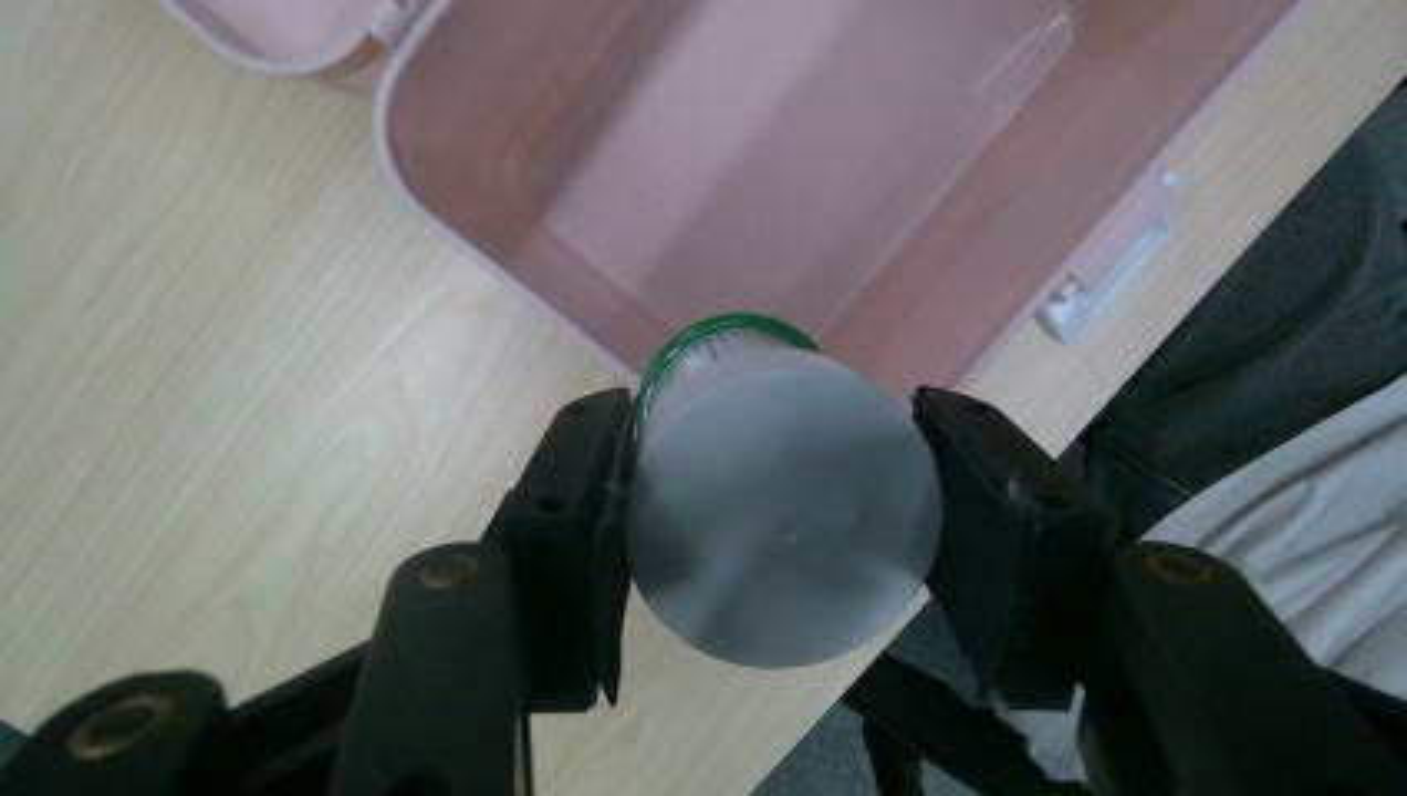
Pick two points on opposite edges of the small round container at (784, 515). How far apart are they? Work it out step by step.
Real size ≈ 3.8 cm
Edge pixels: (632, 490), (940, 490)
Size in the image = 940 - 632 = 308 px
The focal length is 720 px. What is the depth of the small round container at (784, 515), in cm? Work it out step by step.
Depth = focal length × real size / size in the image = 720 × 3.8 / 308 = 8.9 cm
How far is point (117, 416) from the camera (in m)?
0.298
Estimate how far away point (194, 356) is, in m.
0.295
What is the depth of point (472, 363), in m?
0.304
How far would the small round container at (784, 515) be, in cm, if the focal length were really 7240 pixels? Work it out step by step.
Depth = focal length × real size / size in the image = 7240 × 3.8 / 308 = 89.3 cm
